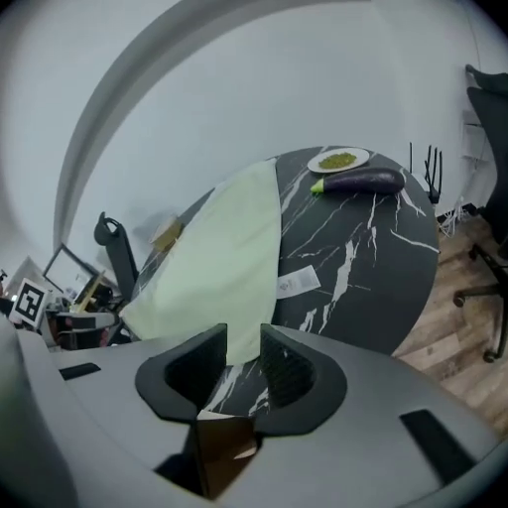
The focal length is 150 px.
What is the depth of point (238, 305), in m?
0.194
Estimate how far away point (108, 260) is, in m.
1.457
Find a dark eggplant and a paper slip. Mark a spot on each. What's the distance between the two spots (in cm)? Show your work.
Dark eggplant: at (359, 181), depth ≈ 19.7 cm
Paper slip: at (298, 282), depth ≈ 17.4 cm
Offset across the image ≈ 20.0 cm
Depth offset = 19.7 - 17.4 = 2.3 cm
Straight-line distance = √(offset across the image² + depth offset²) = √(20.0² + 2.3²) = 20.1 cm
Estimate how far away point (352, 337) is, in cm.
10.6
